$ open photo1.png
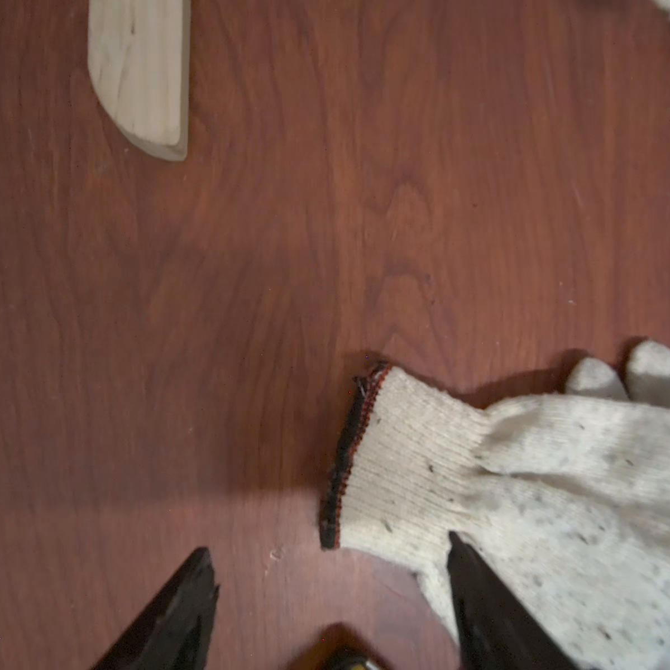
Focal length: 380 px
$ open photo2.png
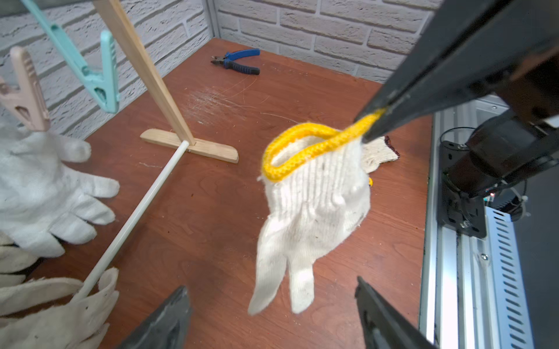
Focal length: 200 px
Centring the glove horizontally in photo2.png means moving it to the right.
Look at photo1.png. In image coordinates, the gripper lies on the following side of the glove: left.
